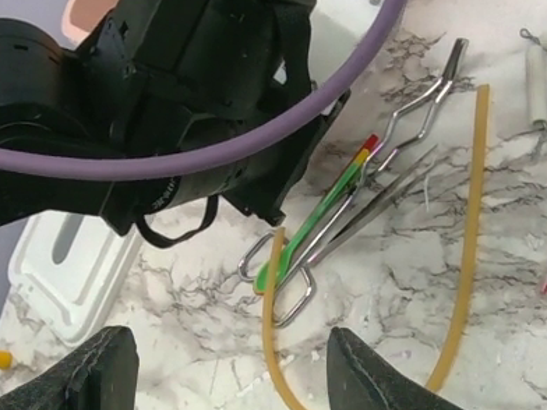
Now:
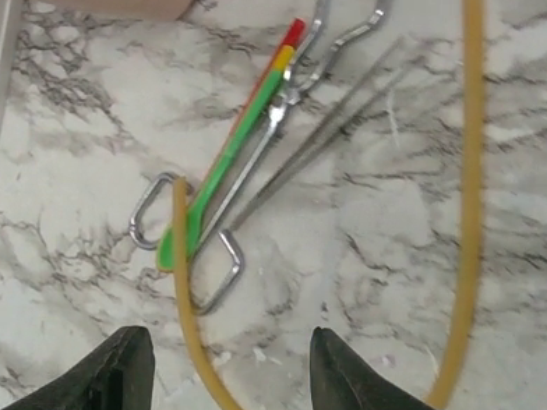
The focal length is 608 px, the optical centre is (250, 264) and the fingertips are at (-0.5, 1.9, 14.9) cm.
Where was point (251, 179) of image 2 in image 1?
[328, 232]
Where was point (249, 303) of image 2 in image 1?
[313, 318]
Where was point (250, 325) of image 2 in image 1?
[312, 334]
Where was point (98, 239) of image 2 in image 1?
[213, 277]
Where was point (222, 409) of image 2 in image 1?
[282, 398]
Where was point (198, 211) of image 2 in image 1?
[288, 254]
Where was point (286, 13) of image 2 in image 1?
[368, 132]
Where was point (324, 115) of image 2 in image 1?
[381, 191]
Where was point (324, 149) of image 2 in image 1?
[380, 213]
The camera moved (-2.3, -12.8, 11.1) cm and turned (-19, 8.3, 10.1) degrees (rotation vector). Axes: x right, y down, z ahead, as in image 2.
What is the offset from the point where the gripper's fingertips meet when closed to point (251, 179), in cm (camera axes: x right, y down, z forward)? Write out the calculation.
In image 1: (328, 232)
Lens distortion: small
With the camera's turn undone = (328, 232) rotated by (19, -8.3, -10.1) degrees = (216, 13)
Parallax in y = 13 − 179 = -166 px
Pixels from centre = 13 − 264 = -251 px
Depth = (focal length × move down − pixels from centre × move ahead) / parallax = (608 × (-12.8) − (-251) × 11.1) / (-166) = (-7782.4 − (-2786.1)) / (-166) = -4996.3 / (-166) = 30.1 cm
Right of the camera = (x − centre x) × depth / focal length = (251 − 250) × 30.1 / 608 = 0.0 cm
Down from the camera = (y − centre y) × depth / focal length = (179 − 264) × 30.1 / 608 = -4.2 cm
Offset = (right, down, depth) − fingertips = (0.0, -4.2, 30.1) − (-0.5, 1.9, 14.9) = (0.5, -6.1, 15.2) cm
Between the fingers? no
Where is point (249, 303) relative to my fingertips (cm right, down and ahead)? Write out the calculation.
In image 1: (313, 318)
Lens distortion: small
With the camera's turn undone = (313, 318) rotated by (19, -8.3, -10.1) degrees = (215, 110)
Parallax in y = 110 − 303 = -193 px
Pixels from centre = 110 − 264 = -154 px
Depth = (focal length × move down − pixels from centre × move ahead) / parallax = (608 × (-12.8) − (-154) × 11.1) / (-193) = (-7782.4 − (-1709.4)) / (-193) = -6073 / (-193) = 31.5 cm
Right of the camera = (x − centre x) × depth / focal length = (249 − 250) × 31.5 / 608 = -0.1 cm
Down from the camera = (y − centre y) × depth / focal length = (303 − 264) × 31.5 / 608 = 2.0 cm
Offset = (right, down, depth) − fingertips = (-0.1, 2.0, 31.5) − (-0.5, 1.9, 14.9) = (0.4, 0.1, 16.6) cm
Between the fingers? no
